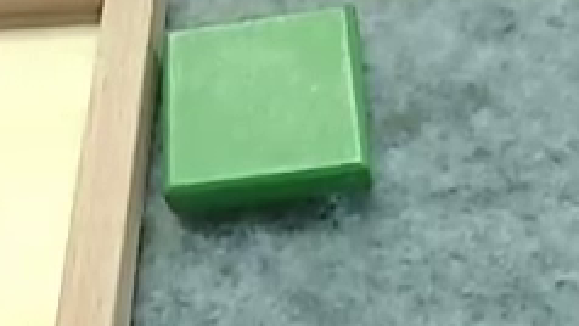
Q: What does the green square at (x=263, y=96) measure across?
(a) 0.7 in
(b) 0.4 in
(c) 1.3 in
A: c
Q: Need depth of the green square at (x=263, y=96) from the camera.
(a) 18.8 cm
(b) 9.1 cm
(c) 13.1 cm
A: a
